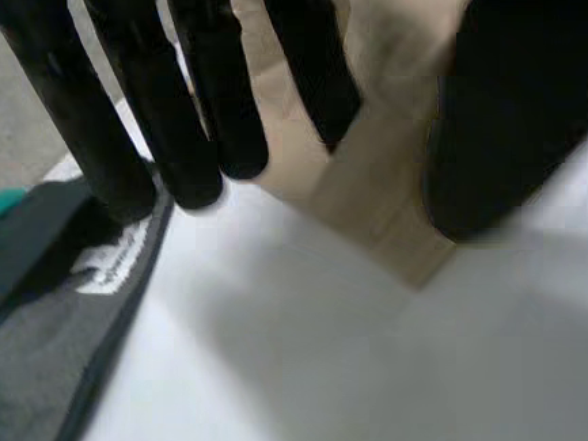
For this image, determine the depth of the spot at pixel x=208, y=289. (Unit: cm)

19.0 centimeters

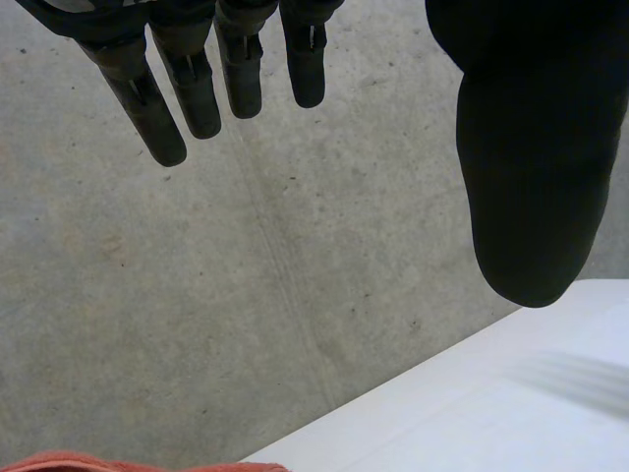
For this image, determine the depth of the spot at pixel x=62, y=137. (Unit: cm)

60.7 centimeters

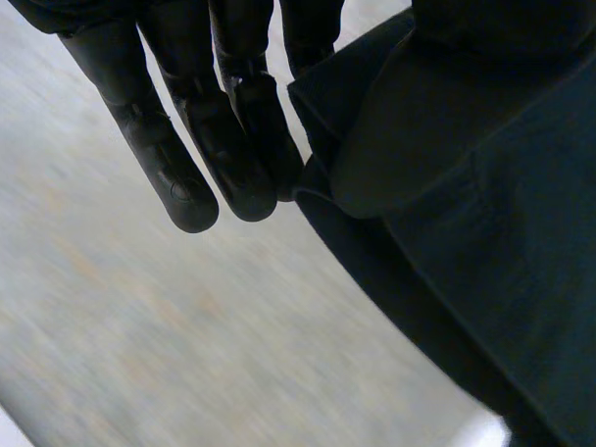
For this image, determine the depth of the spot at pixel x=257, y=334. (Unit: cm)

57.7 centimeters

